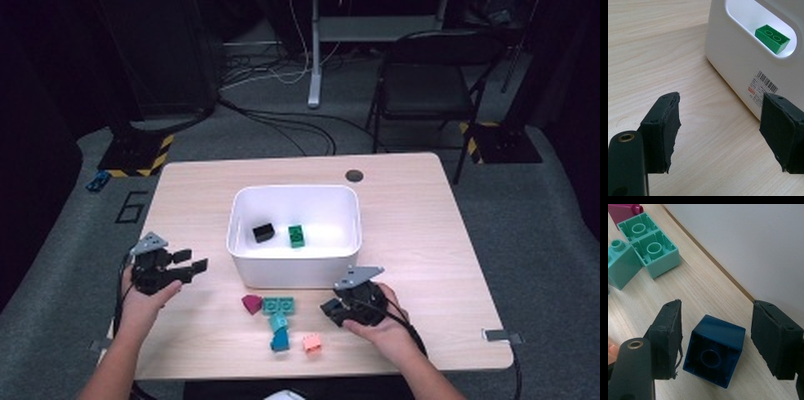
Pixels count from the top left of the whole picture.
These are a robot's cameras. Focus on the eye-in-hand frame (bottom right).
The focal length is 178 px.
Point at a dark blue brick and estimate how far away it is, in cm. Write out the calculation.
Position in the image: (714, 348)
Endpoints: (702, 378), (725, 321)
Size in the image = √((725 − 702)² + (378 − 321)²) = 61 px
Actual size ≈ 4.0 cm
Distance = focal length × actual size ÷ size in the image = 178 × 4.0 ÷ 61 = 11.7 cm
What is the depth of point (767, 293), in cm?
12.2
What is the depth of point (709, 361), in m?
0.12
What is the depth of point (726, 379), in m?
0.11
